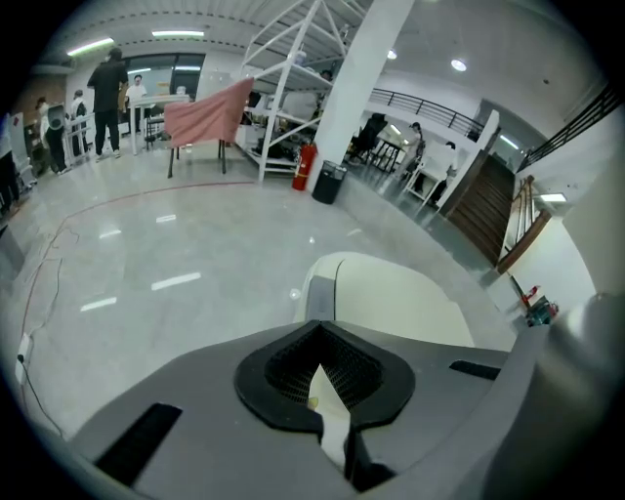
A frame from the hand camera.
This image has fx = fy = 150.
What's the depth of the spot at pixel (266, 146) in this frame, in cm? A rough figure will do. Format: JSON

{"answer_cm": 102}

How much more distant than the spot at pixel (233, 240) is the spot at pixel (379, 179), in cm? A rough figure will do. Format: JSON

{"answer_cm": 107}

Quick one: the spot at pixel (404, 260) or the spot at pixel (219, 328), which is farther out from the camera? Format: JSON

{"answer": "spot at pixel (404, 260)"}

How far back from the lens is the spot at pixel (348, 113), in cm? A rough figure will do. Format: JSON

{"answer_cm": 94}

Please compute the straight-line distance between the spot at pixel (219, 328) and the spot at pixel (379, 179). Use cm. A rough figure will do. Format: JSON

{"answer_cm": 209}

